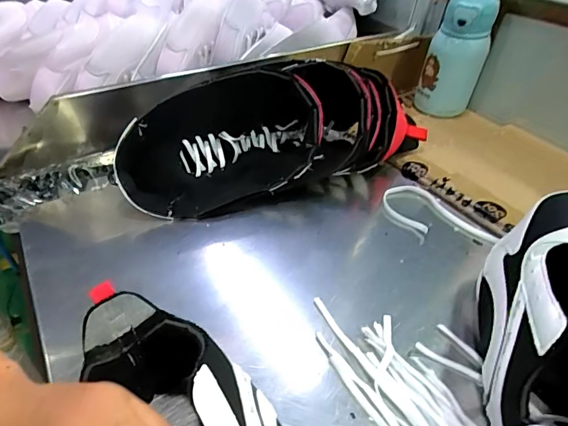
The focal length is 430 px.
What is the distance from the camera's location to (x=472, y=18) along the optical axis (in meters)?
0.671

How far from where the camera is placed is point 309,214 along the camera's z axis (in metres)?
0.543

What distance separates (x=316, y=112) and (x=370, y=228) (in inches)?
5.97

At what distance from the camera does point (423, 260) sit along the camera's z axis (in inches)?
19.94

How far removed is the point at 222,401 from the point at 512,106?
0.672 meters

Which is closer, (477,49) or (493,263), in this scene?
(493,263)

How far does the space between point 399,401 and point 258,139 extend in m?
0.391

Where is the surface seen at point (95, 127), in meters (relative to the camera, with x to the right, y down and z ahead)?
(-0.276, -0.124, 0.609)

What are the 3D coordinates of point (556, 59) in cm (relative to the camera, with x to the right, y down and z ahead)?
(36.8, -20.9, 67.9)

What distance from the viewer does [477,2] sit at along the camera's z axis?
65.6 centimetres

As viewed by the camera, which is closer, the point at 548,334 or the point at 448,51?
the point at 548,334

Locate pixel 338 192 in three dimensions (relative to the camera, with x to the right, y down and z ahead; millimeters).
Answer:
(71, -26, 612)

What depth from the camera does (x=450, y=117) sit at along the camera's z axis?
0.775 metres

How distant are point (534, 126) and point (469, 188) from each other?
0.214 meters

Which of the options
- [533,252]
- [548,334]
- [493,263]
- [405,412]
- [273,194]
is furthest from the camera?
[273,194]

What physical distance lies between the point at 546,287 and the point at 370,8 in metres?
0.609

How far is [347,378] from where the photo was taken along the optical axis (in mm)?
359

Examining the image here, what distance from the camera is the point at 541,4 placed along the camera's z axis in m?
0.695

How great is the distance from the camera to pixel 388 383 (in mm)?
357

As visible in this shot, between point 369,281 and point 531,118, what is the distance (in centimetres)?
41.5

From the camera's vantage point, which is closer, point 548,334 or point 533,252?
point 548,334

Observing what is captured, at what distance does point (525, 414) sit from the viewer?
286mm

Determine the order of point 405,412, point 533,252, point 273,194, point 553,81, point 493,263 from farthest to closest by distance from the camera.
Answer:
point 553,81 → point 273,194 → point 493,263 → point 533,252 → point 405,412
